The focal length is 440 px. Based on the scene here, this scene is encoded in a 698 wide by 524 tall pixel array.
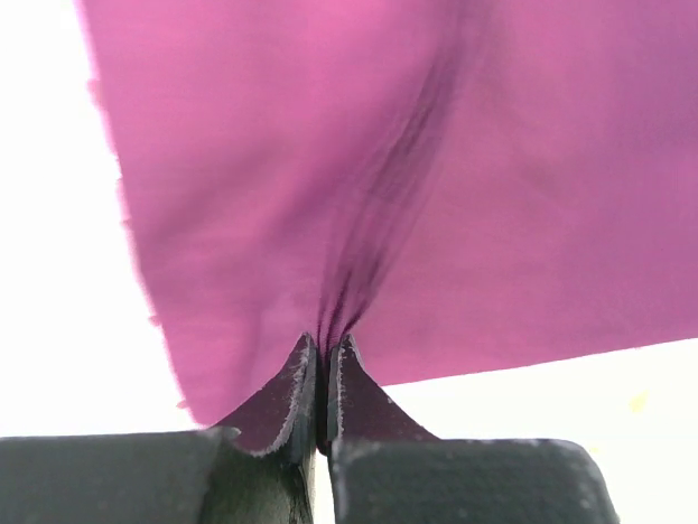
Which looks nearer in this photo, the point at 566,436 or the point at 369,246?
the point at 369,246

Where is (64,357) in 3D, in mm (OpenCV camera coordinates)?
(-176, 59, 268)

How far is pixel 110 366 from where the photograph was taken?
0.886 ft

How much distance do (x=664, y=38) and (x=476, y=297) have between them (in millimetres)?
166

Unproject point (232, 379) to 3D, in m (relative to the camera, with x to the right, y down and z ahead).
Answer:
(-0.072, 0.073, 0.271)

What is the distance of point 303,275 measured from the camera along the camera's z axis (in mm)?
251

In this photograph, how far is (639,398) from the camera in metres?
0.28

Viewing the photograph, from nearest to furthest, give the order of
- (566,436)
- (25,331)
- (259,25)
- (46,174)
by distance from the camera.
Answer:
(259,25) < (46,174) < (25,331) < (566,436)

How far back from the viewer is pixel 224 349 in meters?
0.27

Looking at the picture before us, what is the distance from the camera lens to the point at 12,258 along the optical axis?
0.826 feet

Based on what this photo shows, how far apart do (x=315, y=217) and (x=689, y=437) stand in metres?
0.29

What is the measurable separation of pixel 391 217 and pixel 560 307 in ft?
0.38

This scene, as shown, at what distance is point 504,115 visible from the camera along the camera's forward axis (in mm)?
227

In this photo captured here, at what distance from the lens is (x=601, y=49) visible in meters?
0.22

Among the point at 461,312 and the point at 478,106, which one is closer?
the point at 478,106

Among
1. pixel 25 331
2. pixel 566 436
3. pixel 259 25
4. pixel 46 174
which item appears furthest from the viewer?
pixel 566 436

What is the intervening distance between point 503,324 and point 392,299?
69 mm

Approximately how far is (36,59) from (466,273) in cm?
25.5

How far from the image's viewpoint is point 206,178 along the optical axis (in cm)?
23.2

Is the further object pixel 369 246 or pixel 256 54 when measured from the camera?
pixel 369 246

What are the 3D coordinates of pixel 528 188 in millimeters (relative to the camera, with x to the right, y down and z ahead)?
(99, -40, 238)

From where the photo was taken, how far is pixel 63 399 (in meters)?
0.28

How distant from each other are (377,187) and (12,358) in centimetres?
24.6
